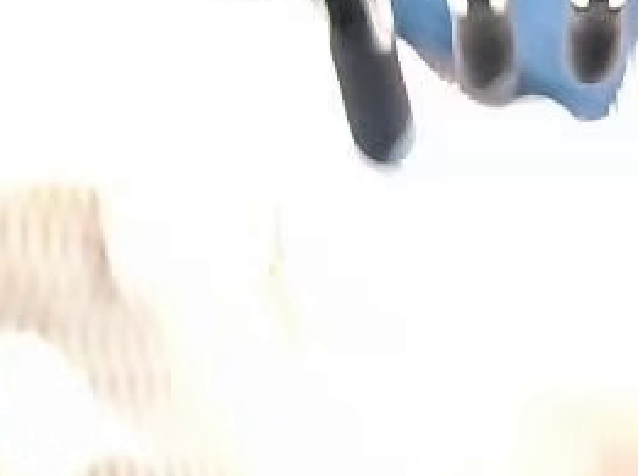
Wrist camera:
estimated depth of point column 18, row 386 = 23.9 cm
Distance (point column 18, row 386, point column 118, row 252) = 4.6 cm
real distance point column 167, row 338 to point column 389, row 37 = 15.6 cm
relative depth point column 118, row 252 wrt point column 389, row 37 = 13.6 cm
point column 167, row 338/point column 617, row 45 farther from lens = point column 167, row 338
